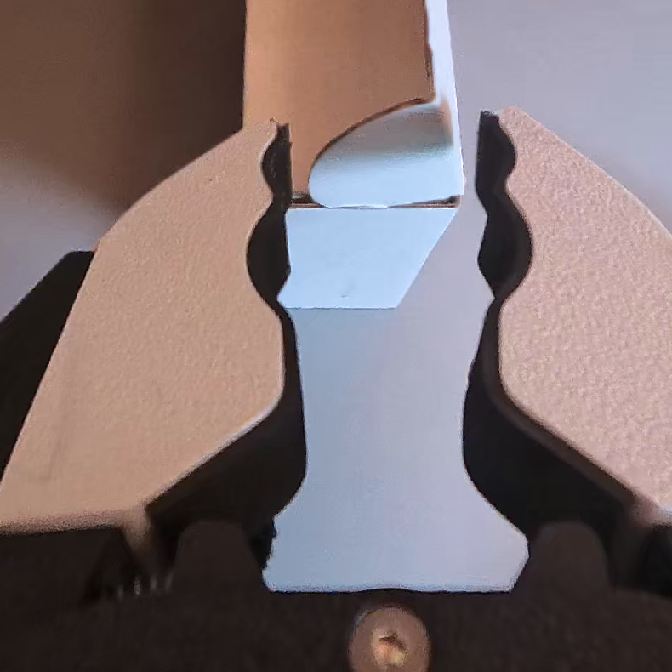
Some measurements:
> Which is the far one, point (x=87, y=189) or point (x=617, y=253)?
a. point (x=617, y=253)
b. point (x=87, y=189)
b
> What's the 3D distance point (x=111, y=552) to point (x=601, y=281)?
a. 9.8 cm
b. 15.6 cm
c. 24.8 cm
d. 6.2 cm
d
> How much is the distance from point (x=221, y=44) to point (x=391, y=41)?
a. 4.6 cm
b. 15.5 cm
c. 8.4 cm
b
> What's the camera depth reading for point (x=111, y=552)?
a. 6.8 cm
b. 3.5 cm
a
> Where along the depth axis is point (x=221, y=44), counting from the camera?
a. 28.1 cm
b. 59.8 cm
a
